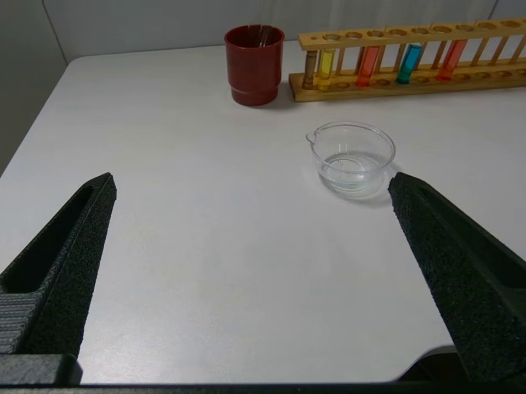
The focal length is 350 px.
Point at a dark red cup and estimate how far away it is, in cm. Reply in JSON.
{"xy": [253, 61], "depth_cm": 46.1}
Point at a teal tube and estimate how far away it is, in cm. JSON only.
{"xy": [413, 51], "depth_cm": 47.0}
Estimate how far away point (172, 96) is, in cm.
55.1
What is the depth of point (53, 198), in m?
0.405
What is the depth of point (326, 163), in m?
0.376
